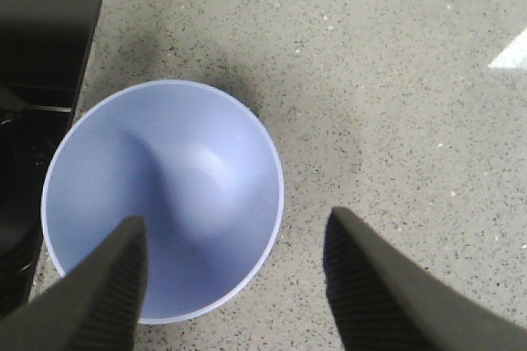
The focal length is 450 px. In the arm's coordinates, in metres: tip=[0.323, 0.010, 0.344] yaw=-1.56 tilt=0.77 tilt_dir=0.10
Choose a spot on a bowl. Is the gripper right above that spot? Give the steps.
Bowl: at (172, 153)
Going straight down, the gripper lands at: (266, 289)
Error right in the image ≈ -0.066 m
Error up in the image ≈ 0.099 m
Image right, in the arm's axes = (cos(yaw), sin(yaw)) = (cos(-1.56), sin(-1.56)) = (0.011, -1.000)
Image up, in the arm's axes = (-sin(yaw), cos(yaw)) = (1.000, 0.011)
Move = error right × image right + error up × image up = -0.066 × (0.011, -1.000) + 0.099 × (1.000, 0.011) = (0.098, 0.067) m
Target = tip + move = (0.323, 0.010) + (0.098, 0.067) = (0.421, 0.077) m
Distance to move = √(0.098² + 0.067²) = 0.119 m
Lined up (within 0.02 m)? 0.119 ≥ 0.02, so no
